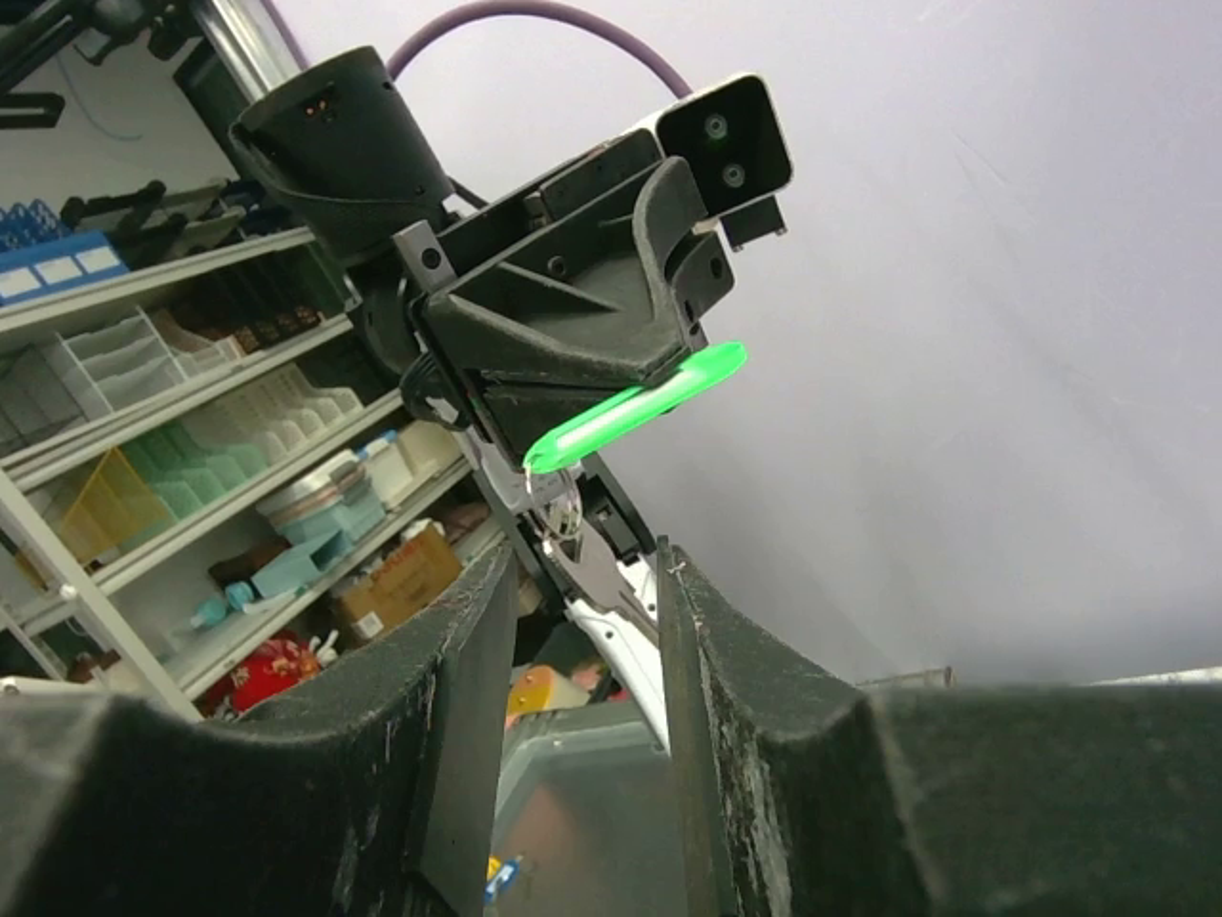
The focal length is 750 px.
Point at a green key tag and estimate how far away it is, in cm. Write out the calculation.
Position in the image: (631, 409)
Endpoints: (525, 467), (744, 346)
Apparent size = √((744 - 525)² + (467 - 346)²) = 250 px
Actual size ≈ 4.9 cm
Depth = focal length × actual size / apparent size = 750 × 4.9 / 250 = 14.7 cm
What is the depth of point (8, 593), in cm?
191.8
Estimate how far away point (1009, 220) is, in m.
0.502
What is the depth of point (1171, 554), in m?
0.558
